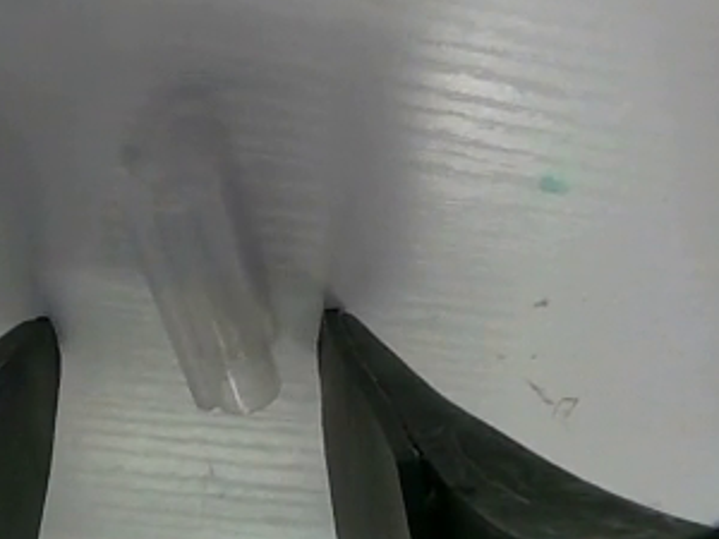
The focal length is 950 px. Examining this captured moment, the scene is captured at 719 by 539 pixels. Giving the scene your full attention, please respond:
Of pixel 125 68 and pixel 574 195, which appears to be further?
pixel 574 195

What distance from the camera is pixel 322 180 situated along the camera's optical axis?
136 mm

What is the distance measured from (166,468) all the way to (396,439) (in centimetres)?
8.7

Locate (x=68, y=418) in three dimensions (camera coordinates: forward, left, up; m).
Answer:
(0.161, 0.050, -0.026)

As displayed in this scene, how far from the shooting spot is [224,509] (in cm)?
18.0

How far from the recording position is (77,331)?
0.489 feet

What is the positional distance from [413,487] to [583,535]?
0.019 metres

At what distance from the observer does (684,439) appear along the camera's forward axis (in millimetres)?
178

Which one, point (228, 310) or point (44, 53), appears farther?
point (228, 310)

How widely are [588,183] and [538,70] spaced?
21 mm

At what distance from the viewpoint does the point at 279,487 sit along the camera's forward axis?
17.7 centimetres

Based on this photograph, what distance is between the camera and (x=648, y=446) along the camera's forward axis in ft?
0.587

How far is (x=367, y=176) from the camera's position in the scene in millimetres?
137

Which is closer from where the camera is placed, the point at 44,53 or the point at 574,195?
the point at 44,53

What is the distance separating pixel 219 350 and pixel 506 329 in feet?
0.152

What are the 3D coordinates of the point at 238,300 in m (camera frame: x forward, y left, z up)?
(0.148, 0.019, -0.005)

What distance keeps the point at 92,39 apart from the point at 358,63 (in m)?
0.035

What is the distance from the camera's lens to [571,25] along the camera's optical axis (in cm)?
12.6

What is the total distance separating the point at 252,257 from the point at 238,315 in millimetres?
12

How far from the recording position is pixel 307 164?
5.29 inches

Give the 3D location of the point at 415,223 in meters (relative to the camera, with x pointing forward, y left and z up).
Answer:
(0.143, -0.008, 0.007)
